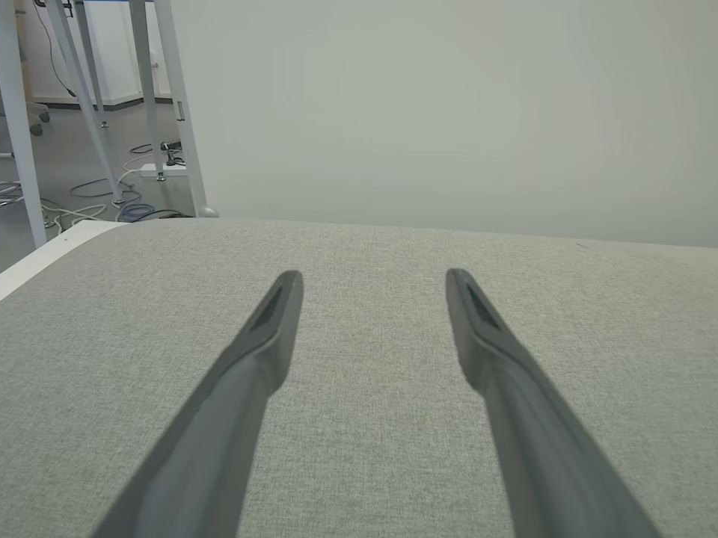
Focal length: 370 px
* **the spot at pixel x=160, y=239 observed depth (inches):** 17.1
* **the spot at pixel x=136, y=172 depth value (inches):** 63.7
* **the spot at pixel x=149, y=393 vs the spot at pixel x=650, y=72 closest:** spot at pixel x=149, y=393
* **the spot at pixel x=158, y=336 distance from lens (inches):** 11.4
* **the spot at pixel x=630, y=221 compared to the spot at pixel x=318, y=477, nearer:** spot at pixel x=318, y=477
